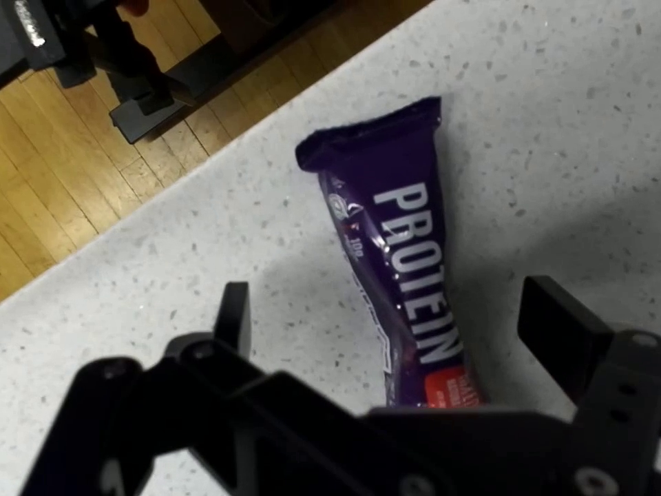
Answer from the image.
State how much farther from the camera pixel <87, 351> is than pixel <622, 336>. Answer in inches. 2.7 inches
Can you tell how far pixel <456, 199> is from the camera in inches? 7.3 inches
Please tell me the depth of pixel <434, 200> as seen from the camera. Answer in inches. 6.5 inches
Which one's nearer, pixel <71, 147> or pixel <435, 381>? pixel <435, 381>
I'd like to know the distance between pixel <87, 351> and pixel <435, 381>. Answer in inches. 5.1 inches
